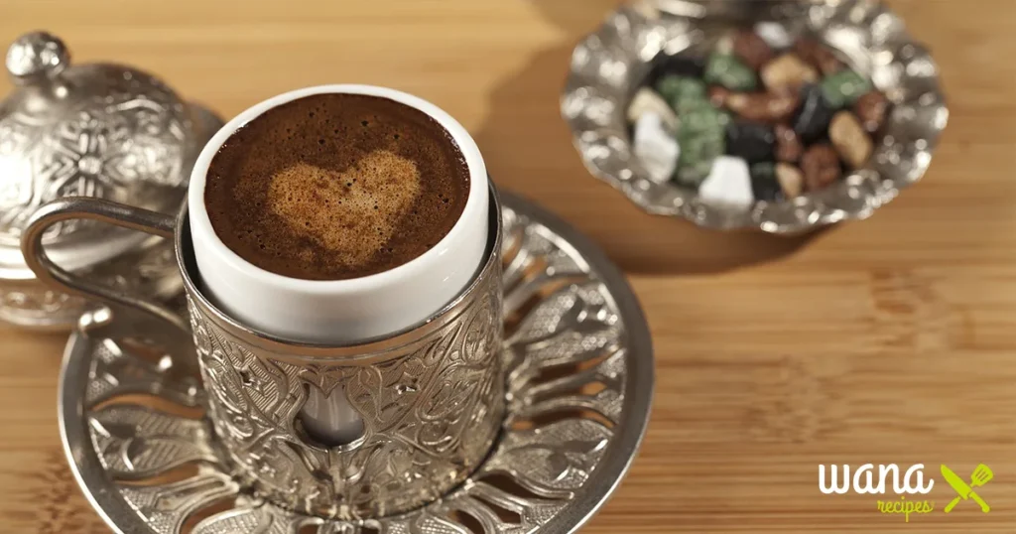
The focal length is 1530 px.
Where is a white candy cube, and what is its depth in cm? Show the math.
Position in the image: (655, 148)
Endpoints: (645, 113), (666, 181)
Apparent span = sqrt((666 - 645)^2 + (181 - 113)^2) = 71 px
True span ≈ 1.7 cm
Distance from the camera = focal length * true span / apparent span = 1530 * 1.7 / 71 = 36.6 cm
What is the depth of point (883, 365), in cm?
33.4
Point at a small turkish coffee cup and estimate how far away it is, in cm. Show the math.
Position in the image: (327, 345)
Endpoints: (31, 223), (502, 415)
Apparent span = sqrt((502 - 31)^2 + (415 - 223)^2) = 509 px
True span ≈ 9.3 cm
Distance from the camera = focal length * true span / apparent span = 1530 * 9.3 / 509 = 28.0 cm
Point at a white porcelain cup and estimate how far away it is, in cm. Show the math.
Position in the image: (351, 294)
Endpoints: (199, 274), (485, 235)
Apparent span = sqrt((485 - 199)^2 + (274 - 235)^2) = 289 px
True span ≈ 5.0 cm
Distance from the camera = focal length * true span / apparent span = 1530 * 5.0 / 289 = 26.5 cm
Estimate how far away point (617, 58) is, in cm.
40.2
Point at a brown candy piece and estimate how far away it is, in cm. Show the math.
Position in the image: (763, 106)
Endpoints: (726, 105), (797, 107)
Apparent span = sqrt((797 - 726)^2 + (107 - 105)^2) = 71 px
True span ≈ 1.8 cm
Distance from the camera = focal length * true span / apparent span = 1530 * 1.8 / 71 = 38.8 cm
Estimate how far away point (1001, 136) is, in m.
0.39
